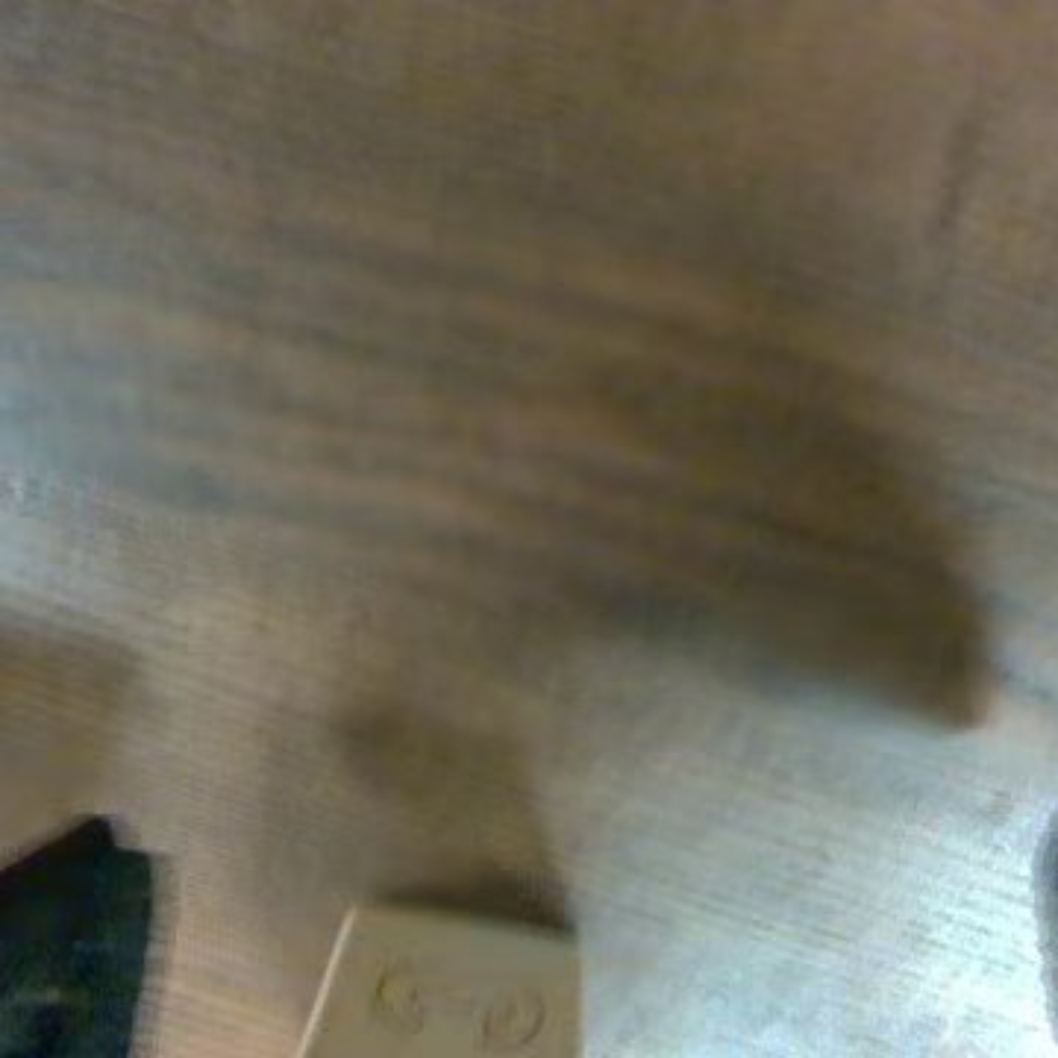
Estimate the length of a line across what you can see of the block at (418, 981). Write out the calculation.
True span ≈ 3.0 cm
Endpoints: (324, 981), (577, 981)
Span in pixels = 577 - 324 = 253 px
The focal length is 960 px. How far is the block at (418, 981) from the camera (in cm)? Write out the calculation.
Depth = focal length × true span / span in pixels = 960 × 3.0 / 253 = 11.4 cm
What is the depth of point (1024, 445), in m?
0.102
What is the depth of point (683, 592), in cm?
10.7
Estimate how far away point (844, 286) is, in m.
0.098
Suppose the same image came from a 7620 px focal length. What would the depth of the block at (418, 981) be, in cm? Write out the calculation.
Depth = focal length × true span / span in pixels = 7620 × 3.0 / 253 = 90.4 cm
